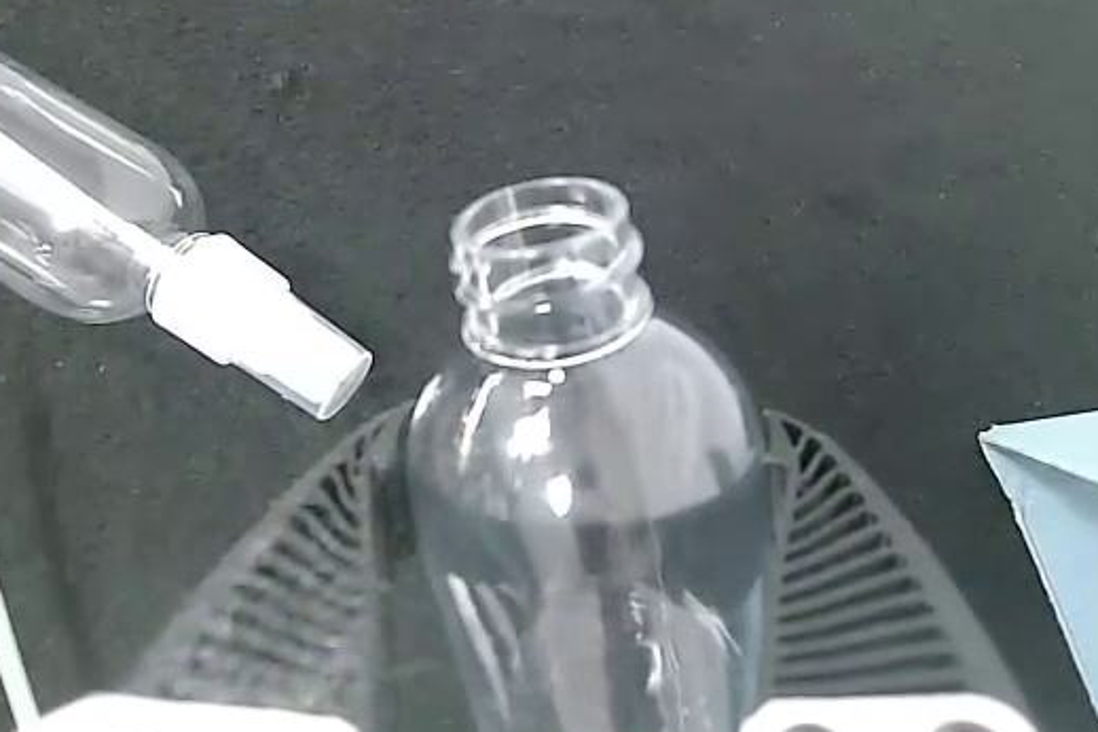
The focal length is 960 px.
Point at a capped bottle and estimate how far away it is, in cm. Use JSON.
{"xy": [70, 208], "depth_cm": 19.8}
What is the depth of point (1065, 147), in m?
0.256
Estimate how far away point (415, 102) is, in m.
0.245
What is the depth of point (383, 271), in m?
0.223
